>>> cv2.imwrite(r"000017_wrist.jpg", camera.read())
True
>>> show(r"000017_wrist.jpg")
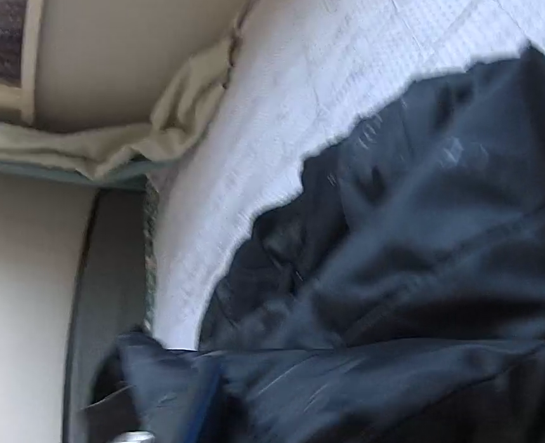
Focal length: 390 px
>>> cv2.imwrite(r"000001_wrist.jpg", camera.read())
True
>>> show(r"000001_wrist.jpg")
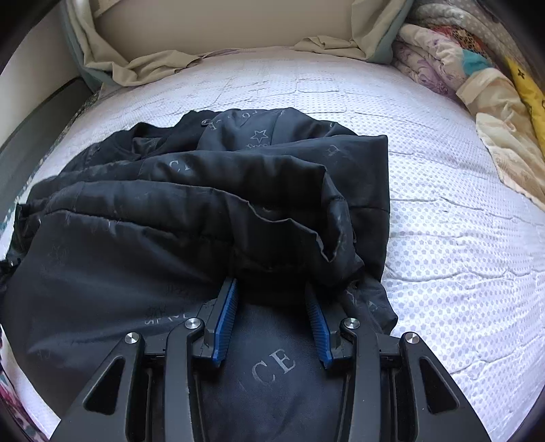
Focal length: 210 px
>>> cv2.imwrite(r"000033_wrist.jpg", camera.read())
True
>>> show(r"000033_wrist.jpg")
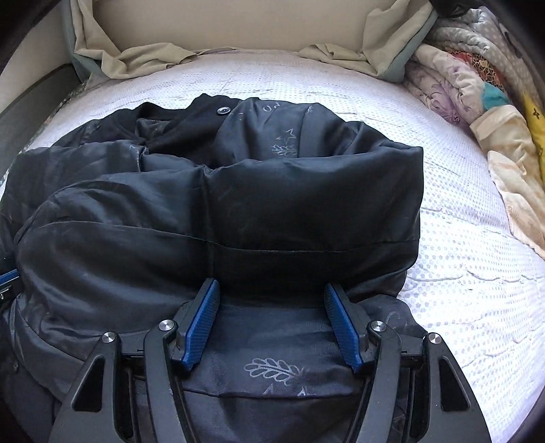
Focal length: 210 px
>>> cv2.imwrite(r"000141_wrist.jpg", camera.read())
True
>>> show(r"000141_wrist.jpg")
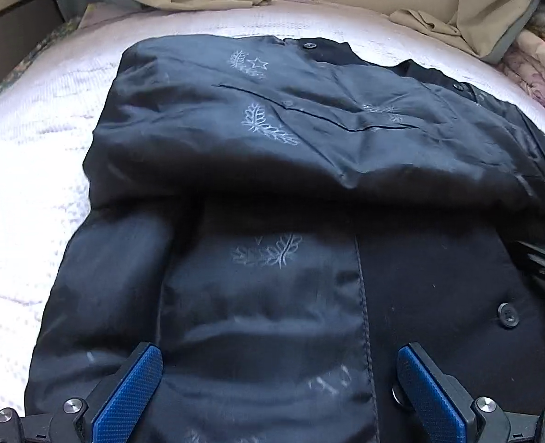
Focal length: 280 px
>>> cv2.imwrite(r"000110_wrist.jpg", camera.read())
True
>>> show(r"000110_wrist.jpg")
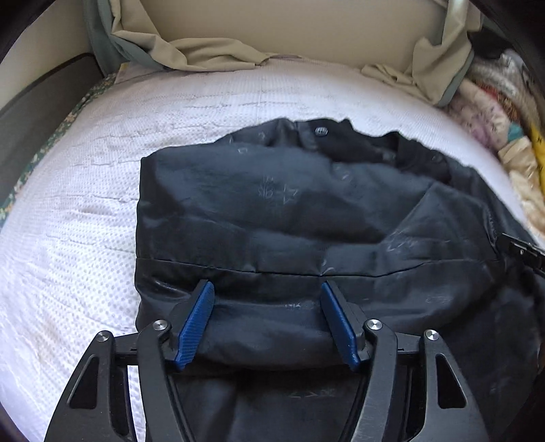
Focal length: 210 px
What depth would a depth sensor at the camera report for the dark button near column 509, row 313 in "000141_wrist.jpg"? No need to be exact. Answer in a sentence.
The depth at the dark button near column 509, row 313 in "000141_wrist.jpg" is 106mm.
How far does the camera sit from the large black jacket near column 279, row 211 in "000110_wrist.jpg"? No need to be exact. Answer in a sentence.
Looking through the camera, the large black jacket near column 279, row 211 in "000110_wrist.jpg" is about 131mm away.
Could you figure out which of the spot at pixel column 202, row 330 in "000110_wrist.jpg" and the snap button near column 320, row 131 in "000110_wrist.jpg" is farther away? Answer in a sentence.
Of the spot at pixel column 202, row 330 in "000110_wrist.jpg" and the snap button near column 320, row 131 in "000110_wrist.jpg", the one sitting further away is the snap button near column 320, row 131 in "000110_wrist.jpg".
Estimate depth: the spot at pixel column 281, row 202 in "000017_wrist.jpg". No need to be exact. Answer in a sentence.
The spot at pixel column 281, row 202 in "000017_wrist.jpg" is at a depth of 391mm.
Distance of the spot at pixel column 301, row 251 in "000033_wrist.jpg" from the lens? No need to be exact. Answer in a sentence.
The picture puts the spot at pixel column 301, row 251 in "000033_wrist.jpg" at a depth of 102mm.
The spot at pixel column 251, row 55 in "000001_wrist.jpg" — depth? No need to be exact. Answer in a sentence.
From the lens, the spot at pixel column 251, row 55 in "000001_wrist.jpg" is about 494mm away.
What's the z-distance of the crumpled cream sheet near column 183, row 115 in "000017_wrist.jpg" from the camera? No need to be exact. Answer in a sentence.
The crumpled cream sheet near column 183, row 115 in "000017_wrist.jpg" is at a depth of 908mm.
